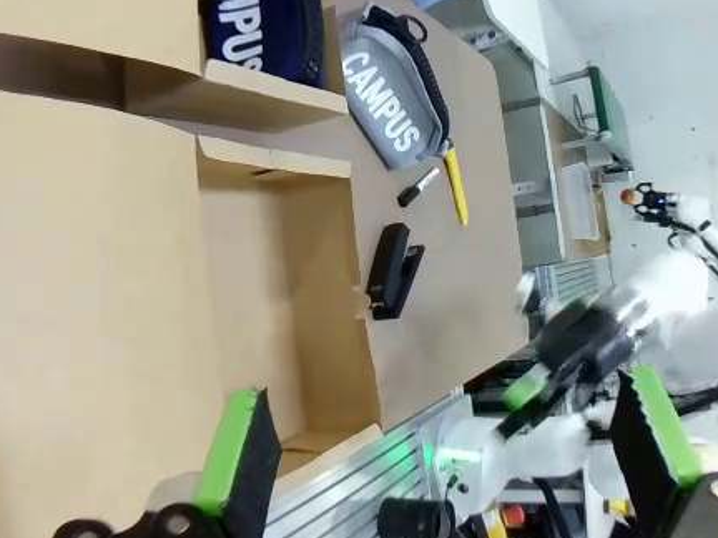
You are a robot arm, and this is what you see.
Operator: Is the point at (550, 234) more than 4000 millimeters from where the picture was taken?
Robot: no
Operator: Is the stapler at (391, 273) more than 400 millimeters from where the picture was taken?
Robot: yes
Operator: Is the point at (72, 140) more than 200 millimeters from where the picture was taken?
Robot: yes
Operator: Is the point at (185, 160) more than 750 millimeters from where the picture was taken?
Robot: no
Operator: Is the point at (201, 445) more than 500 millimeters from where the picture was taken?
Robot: no
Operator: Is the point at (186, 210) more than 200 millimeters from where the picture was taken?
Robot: yes
